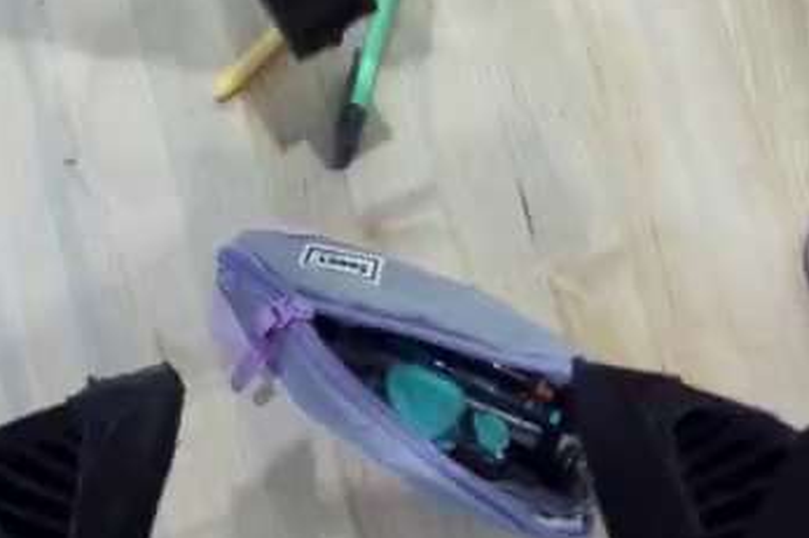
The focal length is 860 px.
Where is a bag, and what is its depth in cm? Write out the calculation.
Position in the image: (400, 356)
Endpoints: (373, 456), (459, 285)
Apparent span = √((459 - 373)² + (456 - 285)²) = 191 px
Real span ≈ 8.9 cm
Depth = focal length × real span / apparent span = 860 × 8.9 / 191 = 40.1 cm
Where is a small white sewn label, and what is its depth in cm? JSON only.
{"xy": [358, 265], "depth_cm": 39.6}
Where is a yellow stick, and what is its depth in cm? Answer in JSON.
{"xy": [239, 71], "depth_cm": 46.5}
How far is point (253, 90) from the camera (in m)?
0.472
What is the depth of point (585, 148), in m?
0.473
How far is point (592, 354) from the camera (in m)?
0.462
